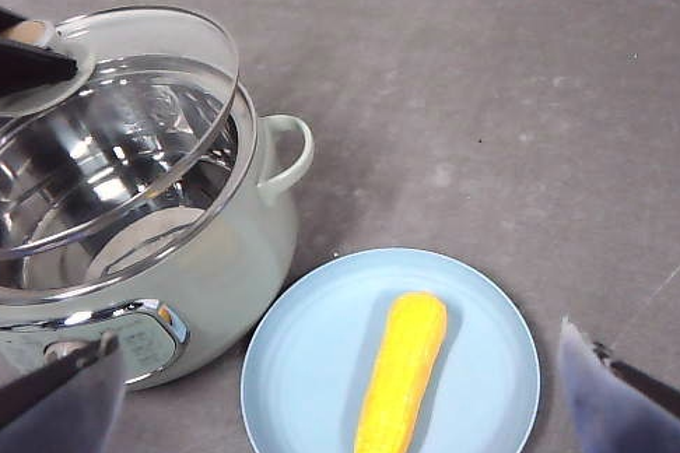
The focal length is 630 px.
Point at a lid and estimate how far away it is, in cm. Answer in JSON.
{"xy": [154, 99], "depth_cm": 51.0}
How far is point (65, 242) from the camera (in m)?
0.40
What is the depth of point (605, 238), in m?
0.49
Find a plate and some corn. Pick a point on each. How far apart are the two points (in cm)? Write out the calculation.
Plate: at (315, 343), depth ~ 46.6 cm
Corn: at (417, 315), depth ~ 42.8 cm
Offset across the image ~ 7.6 cm
Depth offset = 46.6 - 42.8 = 3.8 cm
Distance = sqrt(offset across the image**2 + depth offset**2) = sqrt(7.6**2 + 3.8**2) = 8.5 cm
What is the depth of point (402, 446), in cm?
38.4
